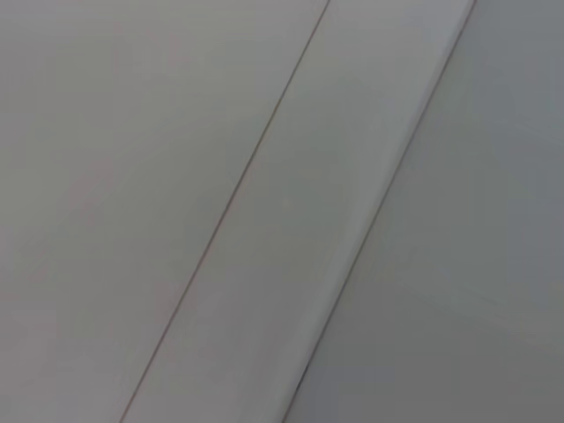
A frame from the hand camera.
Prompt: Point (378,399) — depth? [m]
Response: ~0.698 m

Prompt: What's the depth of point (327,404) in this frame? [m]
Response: ~0.707 m

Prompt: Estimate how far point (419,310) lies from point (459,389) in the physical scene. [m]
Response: ~0.107 m

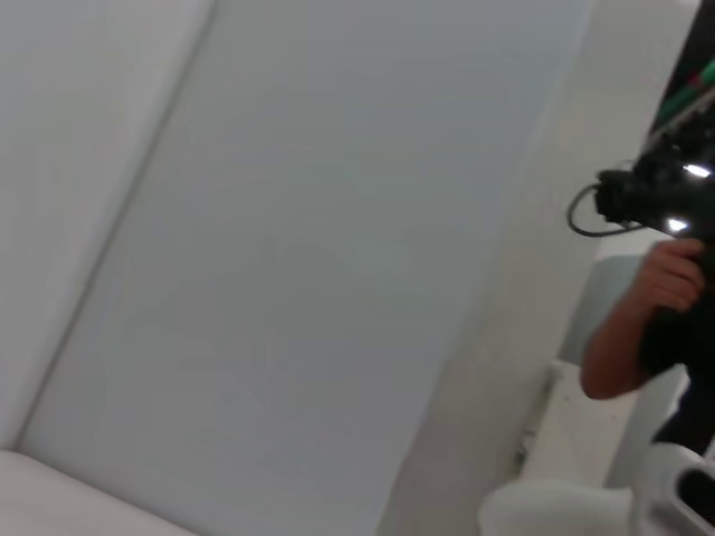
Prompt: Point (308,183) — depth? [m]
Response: ~0.679 m

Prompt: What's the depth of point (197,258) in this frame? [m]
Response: ~0.678 m

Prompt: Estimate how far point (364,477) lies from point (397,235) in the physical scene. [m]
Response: ~0.249 m

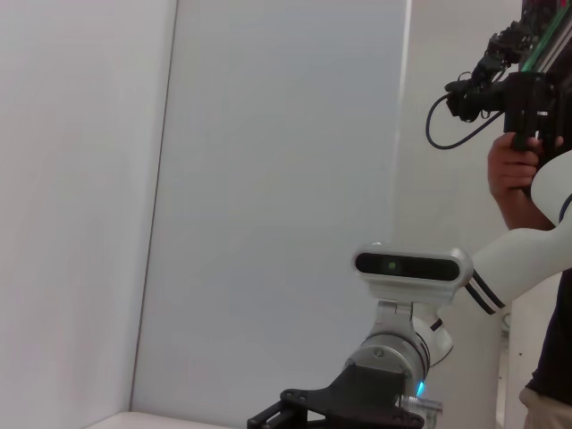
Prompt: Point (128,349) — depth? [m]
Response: ~0.818 m

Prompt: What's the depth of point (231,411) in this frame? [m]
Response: ~0.818 m

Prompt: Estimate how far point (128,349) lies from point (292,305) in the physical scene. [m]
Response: ~0.254 m

